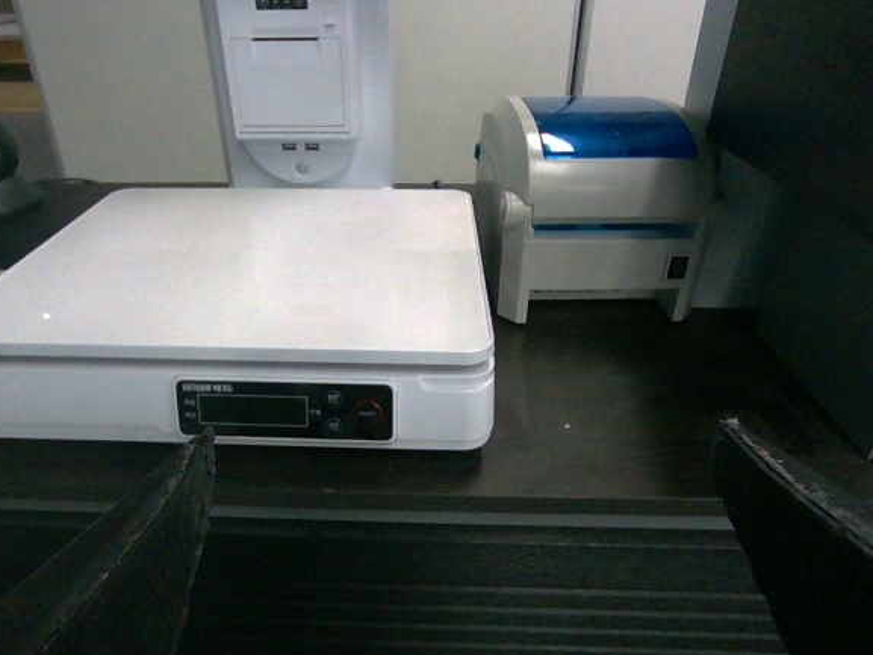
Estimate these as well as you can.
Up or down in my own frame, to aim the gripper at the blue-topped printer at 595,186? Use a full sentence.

In the gripper's frame, the vertical direction toward the blue-topped printer at 595,186 is down.

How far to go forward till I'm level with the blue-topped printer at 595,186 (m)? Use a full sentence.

Along the gripper's pointing direction, the blue-topped printer at 595,186 lies ahead of the fingertips by 0.396 m.

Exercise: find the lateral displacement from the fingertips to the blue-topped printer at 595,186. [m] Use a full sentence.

Centering the tool tip on the blue-topped printer at 595,186 calls for a sideways translation of 0.136 m to the right.

